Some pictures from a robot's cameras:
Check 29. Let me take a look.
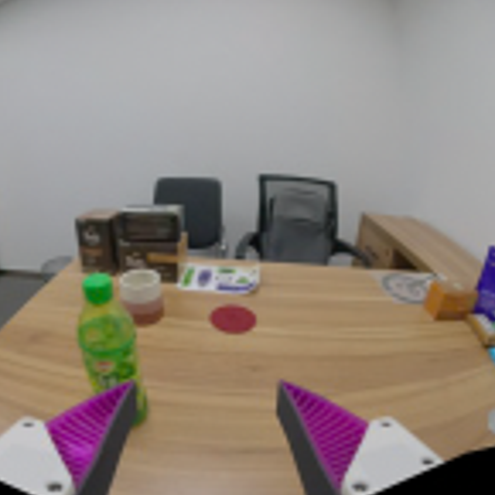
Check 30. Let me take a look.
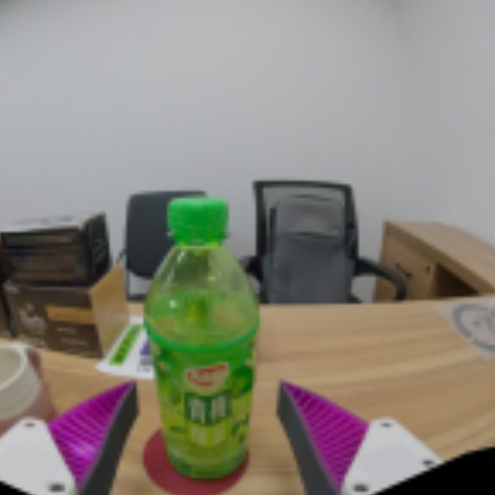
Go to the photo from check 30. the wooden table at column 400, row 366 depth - 0.32 m.
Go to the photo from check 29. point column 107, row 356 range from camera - 0.26 m.
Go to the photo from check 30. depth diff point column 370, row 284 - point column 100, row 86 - 0.40 m.
